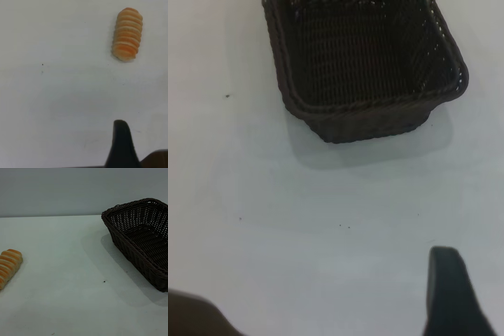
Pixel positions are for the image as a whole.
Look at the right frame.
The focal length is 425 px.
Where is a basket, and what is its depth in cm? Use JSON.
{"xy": [364, 70], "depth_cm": 56.4}
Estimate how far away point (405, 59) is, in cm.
56.6
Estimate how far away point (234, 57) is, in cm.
56.3
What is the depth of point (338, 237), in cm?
44.8
